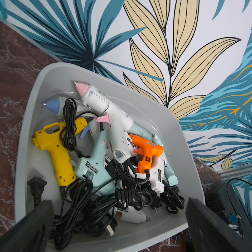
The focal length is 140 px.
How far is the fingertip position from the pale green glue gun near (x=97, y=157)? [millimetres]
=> 198 mm, roughly.
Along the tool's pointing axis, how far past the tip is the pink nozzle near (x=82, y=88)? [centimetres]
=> Close to 24.6 cm.
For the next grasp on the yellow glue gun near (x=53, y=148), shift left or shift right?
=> Left, as far as I can tell.
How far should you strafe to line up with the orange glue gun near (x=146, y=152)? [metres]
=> Something like 0.066 m right.
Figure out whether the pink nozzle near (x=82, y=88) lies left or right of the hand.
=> Left for the pink nozzle near (x=82, y=88).
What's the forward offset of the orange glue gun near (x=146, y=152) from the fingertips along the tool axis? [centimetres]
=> Around 22.0 cm forward.
